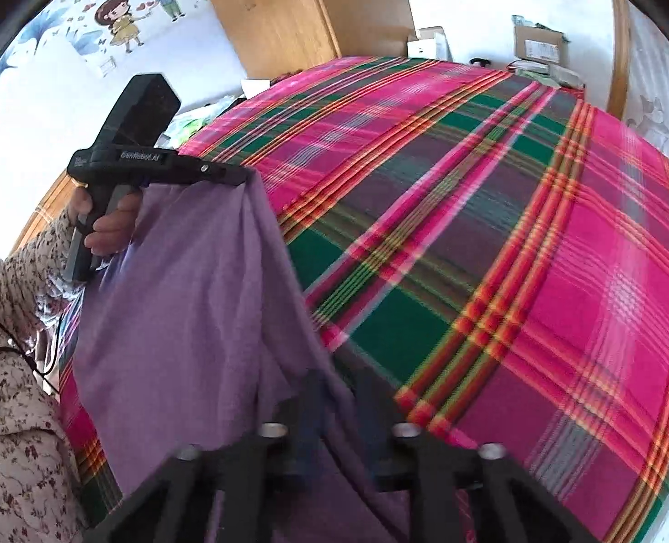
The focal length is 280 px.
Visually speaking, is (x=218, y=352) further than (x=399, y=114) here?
No

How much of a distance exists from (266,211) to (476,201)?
14.9 cm

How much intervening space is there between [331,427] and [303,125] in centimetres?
31.7

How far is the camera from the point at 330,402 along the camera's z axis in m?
0.112

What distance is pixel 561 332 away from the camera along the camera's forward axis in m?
0.104

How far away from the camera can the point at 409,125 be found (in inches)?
9.45

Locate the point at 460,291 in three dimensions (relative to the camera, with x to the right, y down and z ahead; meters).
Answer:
(0.065, 0.009, 0.135)

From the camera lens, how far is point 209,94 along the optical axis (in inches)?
50.49

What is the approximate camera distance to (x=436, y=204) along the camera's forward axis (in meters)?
0.173

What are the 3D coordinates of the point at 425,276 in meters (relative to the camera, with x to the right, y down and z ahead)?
(0.049, 0.002, 0.146)

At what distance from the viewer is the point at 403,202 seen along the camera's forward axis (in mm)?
181

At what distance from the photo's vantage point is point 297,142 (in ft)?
0.914

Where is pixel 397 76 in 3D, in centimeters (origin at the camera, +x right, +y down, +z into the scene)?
(9.4, -30.3, 34.7)

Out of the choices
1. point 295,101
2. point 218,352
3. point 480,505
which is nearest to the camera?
point 480,505

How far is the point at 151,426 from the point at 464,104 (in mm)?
401

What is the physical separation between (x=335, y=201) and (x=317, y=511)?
19.0cm

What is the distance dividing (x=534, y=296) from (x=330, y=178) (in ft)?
0.561

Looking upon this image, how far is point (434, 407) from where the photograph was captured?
0.108 m

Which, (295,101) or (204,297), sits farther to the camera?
(295,101)

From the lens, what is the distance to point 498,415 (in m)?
0.096

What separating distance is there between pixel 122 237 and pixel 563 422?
374 mm

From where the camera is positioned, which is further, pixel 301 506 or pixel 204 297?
pixel 204 297

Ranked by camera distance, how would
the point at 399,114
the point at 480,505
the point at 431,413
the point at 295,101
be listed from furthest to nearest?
1. the point at 295,101
2. the point at 399,114
3. the point at 431,413
4. the point at 480,505
